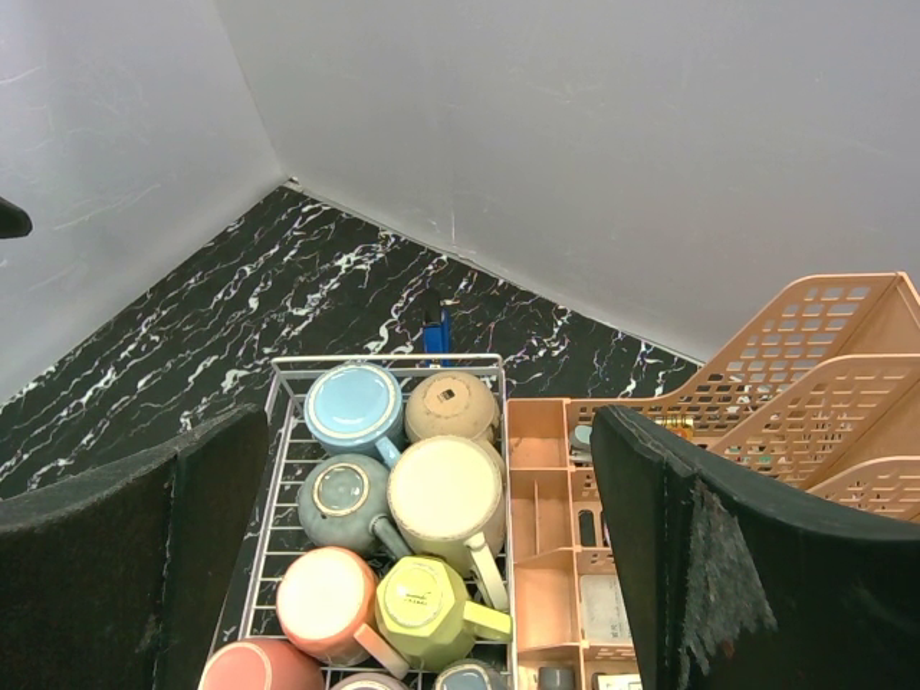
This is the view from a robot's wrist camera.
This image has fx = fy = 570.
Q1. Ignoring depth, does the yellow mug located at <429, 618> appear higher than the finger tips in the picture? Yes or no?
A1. no

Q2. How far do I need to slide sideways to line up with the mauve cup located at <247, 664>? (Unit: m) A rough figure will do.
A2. 0.16 m to the left

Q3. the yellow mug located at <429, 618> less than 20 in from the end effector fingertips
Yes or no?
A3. yes

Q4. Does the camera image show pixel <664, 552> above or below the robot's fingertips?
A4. below

